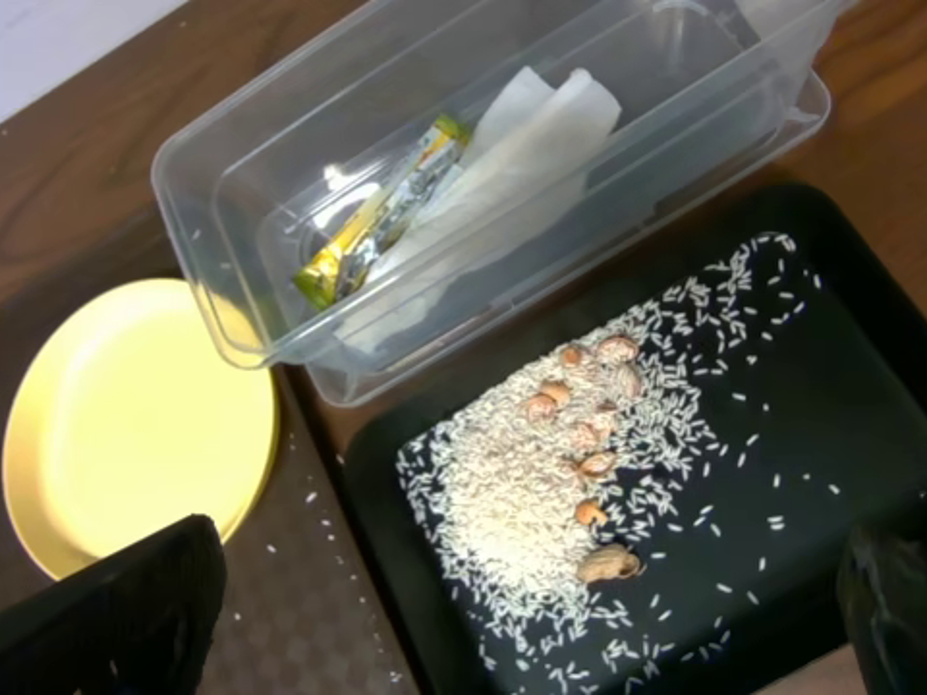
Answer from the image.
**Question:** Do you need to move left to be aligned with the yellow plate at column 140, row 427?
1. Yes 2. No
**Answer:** 1. Yes

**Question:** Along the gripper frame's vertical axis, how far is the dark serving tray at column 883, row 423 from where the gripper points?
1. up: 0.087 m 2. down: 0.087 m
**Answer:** 2. down: 0.087 m

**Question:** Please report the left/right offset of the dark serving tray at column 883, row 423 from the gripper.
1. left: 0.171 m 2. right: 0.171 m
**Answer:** 2. right: 0.171 m

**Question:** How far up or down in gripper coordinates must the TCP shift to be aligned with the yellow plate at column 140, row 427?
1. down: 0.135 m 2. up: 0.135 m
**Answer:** 1. down: 0.135 m

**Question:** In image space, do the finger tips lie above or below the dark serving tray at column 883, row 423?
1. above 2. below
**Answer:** 2. below

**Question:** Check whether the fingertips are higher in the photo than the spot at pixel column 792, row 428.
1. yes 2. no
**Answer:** 2. no

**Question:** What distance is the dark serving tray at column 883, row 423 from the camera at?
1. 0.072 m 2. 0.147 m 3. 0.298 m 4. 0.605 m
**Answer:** 3. 0.298 m

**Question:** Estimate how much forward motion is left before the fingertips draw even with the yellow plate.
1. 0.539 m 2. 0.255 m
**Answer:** 2. 0.255 m

